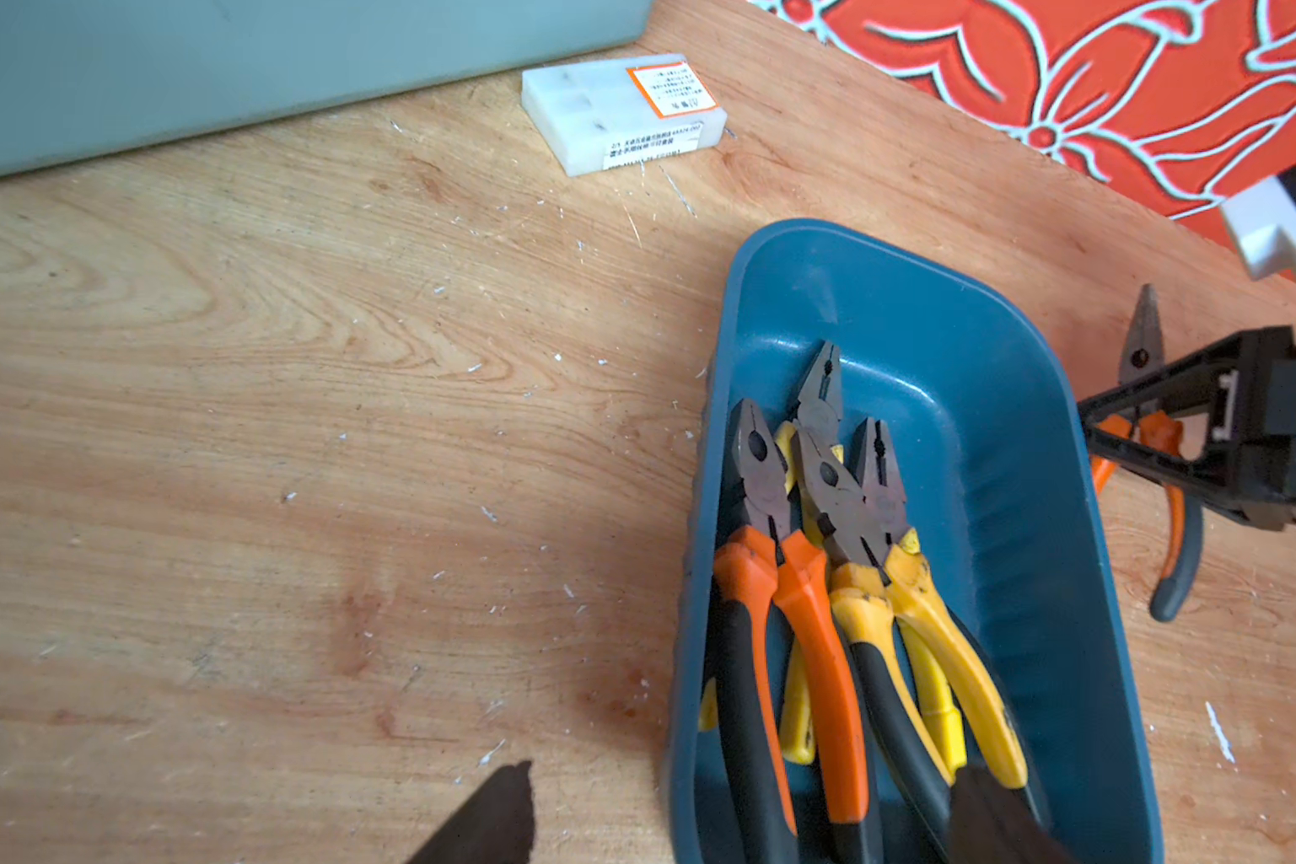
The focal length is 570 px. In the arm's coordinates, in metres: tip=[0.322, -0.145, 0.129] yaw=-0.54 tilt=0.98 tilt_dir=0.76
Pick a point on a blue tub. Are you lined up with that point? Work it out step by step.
Blue tub: pixel (952, 367)
Going straight down, the gripper lands at: (652, 784)
Gap right in the image ≈ 0.150 m
Gap up in the image ≈ 0.172 m
Image right, in the arm's axes = (cos(yaw), sin(yaw)) = (cos(-0.54), sin(-0.54)) = (0.858, -0.514)
Image up, in the arm's axes = (-sin(yaw), cos(yaw)) = (0.514, 0.858)
Move = gap right · image right + gap up · image up = 0.150 · (0.858, -0.514) + 0.172 · (0.514, 0.858) = (0.217, 0.070) m
Goal = tip + move = (0.322, -0.145) + (0.217, 0.070) = (0.539, -0.075) m
Length of the move = √(0.217² + 0.070²) = 0.228 m
Lined up (within 0.02 m)? 0.228 ≥ 0.02, so no
